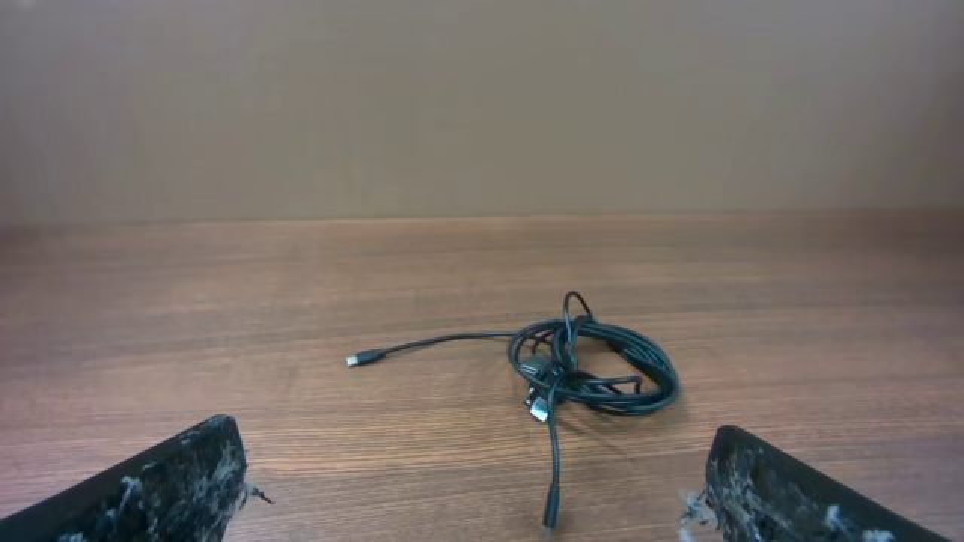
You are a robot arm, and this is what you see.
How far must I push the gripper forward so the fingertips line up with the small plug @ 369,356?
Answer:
243mm
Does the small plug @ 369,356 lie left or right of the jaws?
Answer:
left
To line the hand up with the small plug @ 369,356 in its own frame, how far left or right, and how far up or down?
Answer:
left by 89mm, then down by 154mm
